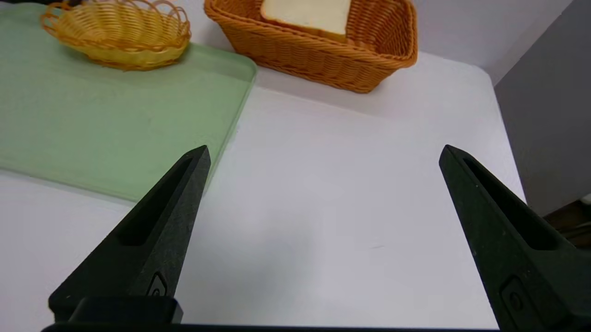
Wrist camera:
viewer distance to the spot at (396, 234): 33.6 centimeters
viewer distance to the spot at (327, 318): 27.6 centimeters
viewer distance to the spot at (214, 221): 31.4 centimeters
